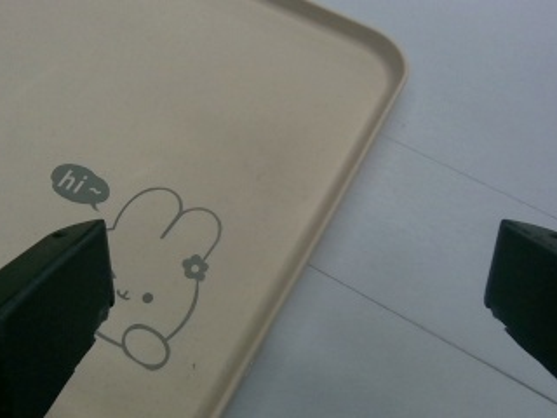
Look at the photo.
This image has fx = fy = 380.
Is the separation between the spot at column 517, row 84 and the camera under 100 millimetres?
no

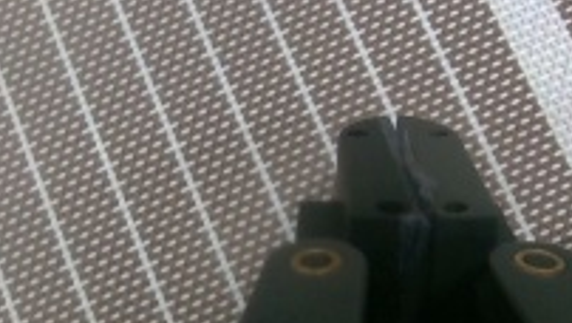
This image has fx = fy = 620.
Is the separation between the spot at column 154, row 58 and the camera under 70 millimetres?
no

